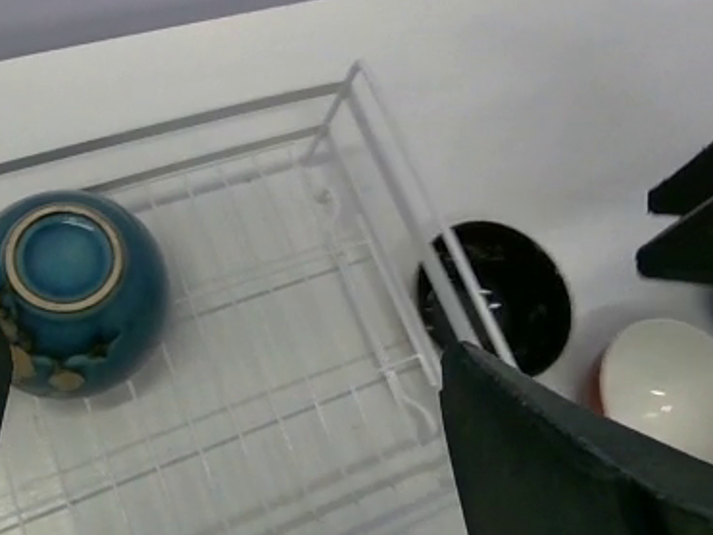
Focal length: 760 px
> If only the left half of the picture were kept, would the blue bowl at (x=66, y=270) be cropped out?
no
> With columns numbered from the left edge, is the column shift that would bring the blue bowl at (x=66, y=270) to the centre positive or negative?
positive
